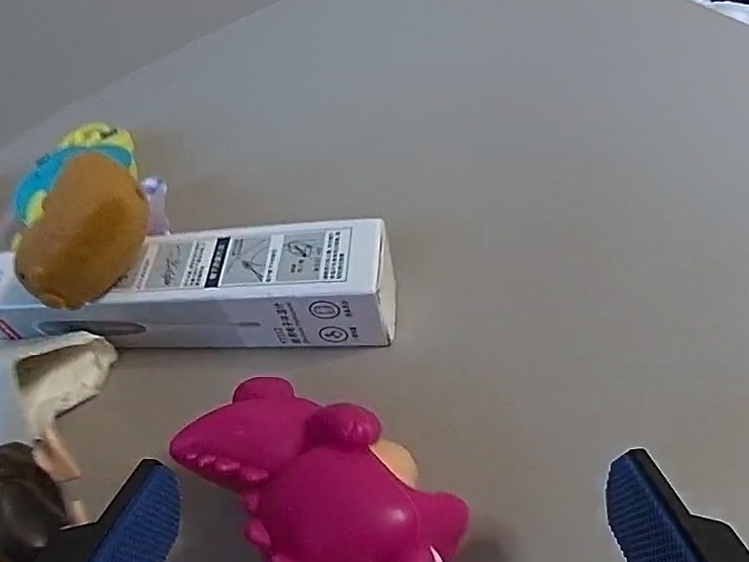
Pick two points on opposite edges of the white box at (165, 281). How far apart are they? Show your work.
Physical size ≈ 3.3 cm
Edges: (164, 235), (168, 346)
Size in the image = √((168 - 164)² + (346 - 235)²) = 111 px
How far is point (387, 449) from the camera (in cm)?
12.4
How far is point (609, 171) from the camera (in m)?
0.21
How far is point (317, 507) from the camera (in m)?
0.11
